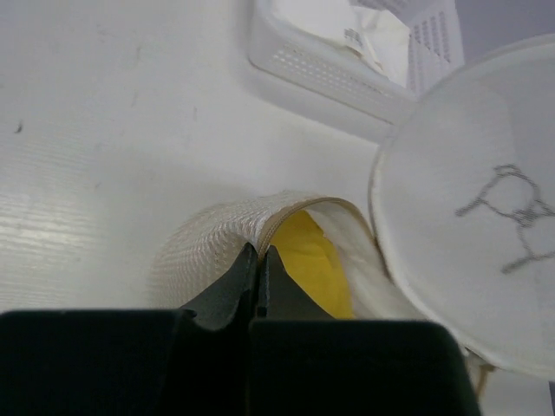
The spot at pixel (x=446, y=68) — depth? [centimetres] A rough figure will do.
Around 52cm
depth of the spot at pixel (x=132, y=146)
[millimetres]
Around 342mm
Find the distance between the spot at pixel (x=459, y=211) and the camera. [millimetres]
Around 190mm
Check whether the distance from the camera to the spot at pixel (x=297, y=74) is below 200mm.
No
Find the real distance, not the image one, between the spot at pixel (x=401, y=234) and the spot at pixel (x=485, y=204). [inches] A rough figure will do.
Around 2in
